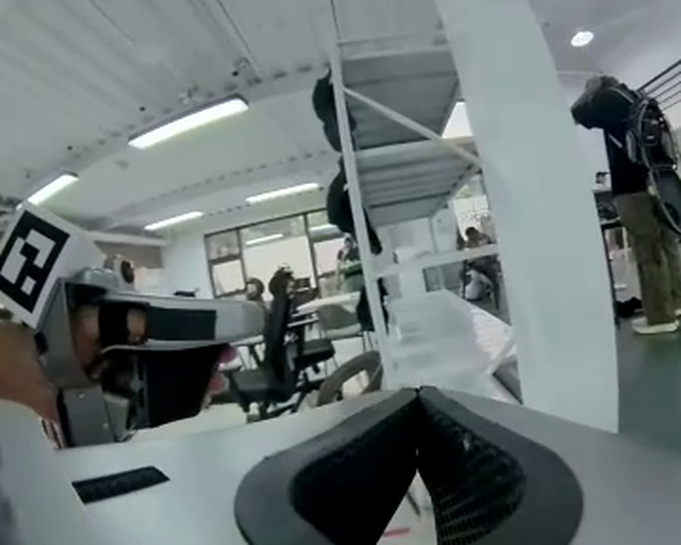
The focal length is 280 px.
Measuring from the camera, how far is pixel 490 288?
3.42 metres

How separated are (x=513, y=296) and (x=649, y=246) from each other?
1.23 m

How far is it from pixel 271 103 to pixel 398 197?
1.68 m

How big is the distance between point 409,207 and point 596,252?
4.927 ft

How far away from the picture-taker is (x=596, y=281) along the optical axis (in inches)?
22.95

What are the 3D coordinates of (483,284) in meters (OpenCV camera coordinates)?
(1.863, 0.185, 3.437)

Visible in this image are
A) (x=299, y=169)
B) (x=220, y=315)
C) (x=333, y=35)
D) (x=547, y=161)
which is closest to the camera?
(x=220, y=315)

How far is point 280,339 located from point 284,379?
251 mm

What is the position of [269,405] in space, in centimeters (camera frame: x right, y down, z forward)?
(-50.9, 90.5, 192.6)

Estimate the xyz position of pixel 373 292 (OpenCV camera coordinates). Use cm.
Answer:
(10.4, 6.5, 91.6)

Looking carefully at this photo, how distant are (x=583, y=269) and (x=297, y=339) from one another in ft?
6.24

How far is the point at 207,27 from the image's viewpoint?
1.64m

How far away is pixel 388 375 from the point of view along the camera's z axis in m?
0.93

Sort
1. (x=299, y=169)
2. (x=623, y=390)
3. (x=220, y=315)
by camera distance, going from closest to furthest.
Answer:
(x=220, y=315) → (x=623, y=390) → (x=299, y=169)

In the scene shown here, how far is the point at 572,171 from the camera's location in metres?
0.58

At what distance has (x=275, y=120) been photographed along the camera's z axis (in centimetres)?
308.3

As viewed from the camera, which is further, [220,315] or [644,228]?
[644,228]

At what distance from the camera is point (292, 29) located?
5.834 feet

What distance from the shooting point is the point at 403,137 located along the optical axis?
1.69m

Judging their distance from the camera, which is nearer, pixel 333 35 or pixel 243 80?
pixel 333 35

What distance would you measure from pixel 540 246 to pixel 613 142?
4.295 ft

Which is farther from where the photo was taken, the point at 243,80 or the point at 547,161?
the point at 243,80

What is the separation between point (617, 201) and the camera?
3.795 ft
